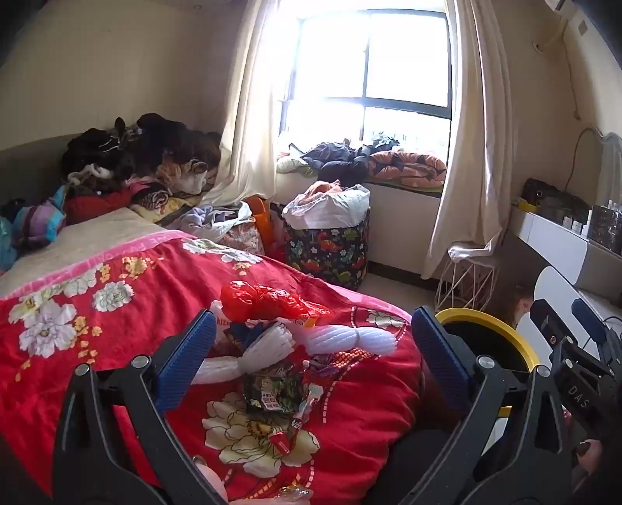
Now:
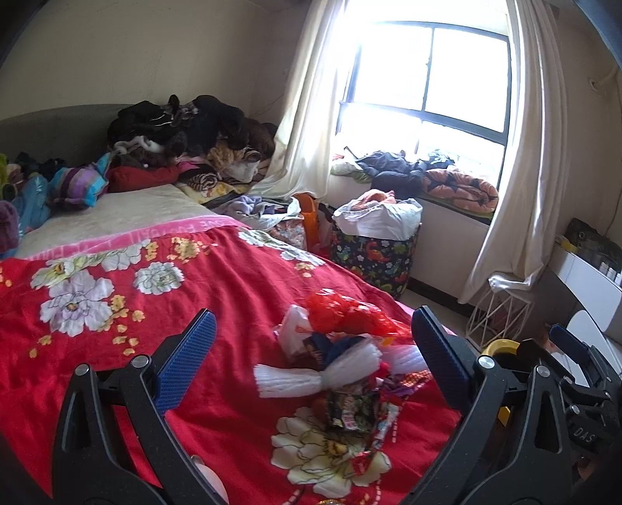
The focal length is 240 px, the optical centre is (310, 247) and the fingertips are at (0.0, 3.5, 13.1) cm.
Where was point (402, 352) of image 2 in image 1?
[318, 332]
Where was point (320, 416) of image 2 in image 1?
[243, 399]
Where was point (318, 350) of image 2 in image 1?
[237, 339]
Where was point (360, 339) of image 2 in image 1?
[273, 324]
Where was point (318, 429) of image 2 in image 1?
[243, 411]
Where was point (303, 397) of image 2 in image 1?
[226, 382]
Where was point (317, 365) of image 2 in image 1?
[239, 353]
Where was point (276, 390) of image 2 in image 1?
[198, 377]
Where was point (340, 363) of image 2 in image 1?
[253, 347]
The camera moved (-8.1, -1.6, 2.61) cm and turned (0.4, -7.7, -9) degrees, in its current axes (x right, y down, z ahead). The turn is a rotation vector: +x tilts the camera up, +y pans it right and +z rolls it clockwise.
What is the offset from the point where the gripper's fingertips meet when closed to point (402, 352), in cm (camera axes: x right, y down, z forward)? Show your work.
Match in image 1: (318, 332)
Lens distortion: too large to triangulate
Depth ≈ 25.2 cm
Right of the camera ≈ 11.1 cm
Down from the camera ≈ 12.6 cm
From the fingertips = (right, down, depth) − fingertips = (11.1, 12.6, 25.2) − (0.0, 3.5, 13.1) = (11.1, 9.1, 12.1) cm
Is that point where the fingertips would close? no
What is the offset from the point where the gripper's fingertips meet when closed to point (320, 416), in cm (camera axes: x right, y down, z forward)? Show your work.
Match in image 1: (243, 399)
Lens distortion: too large to triangulate
Depth ≈ 20.5 cm
Right of the camera ≈ 1.0 cm
Down from the camera ≈ 17.7 cm
From the fingertips = (right, down, depth) − fingertips = (1.0, 17.7, 20.5) − (0.0, 3.5, 13.1) = (1.0, 14.2, 7.4) cm
Is that point where the fingertips would close? no
